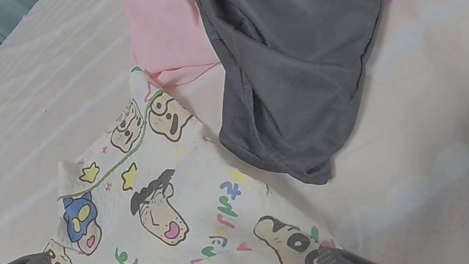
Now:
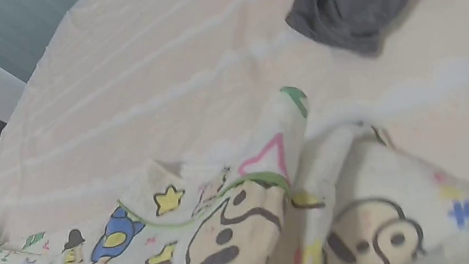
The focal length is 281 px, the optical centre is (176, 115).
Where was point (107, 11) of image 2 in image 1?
[7, 100]
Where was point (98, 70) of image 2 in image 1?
[10, 181]
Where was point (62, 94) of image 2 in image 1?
out of view
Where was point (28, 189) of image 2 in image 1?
out of view
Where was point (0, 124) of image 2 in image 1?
out of view
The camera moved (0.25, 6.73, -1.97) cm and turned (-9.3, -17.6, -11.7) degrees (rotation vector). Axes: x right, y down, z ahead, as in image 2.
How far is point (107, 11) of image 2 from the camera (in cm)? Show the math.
Same point in image 1: (7, 100)
Lens distortion: too large to triangulate
Estimated depth ~ 66.6 cm
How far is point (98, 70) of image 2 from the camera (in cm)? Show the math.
Same point in image 1: (10, 181)
Lens distortion: too large to triangulate
Estimated depth ~ 45.7 cm
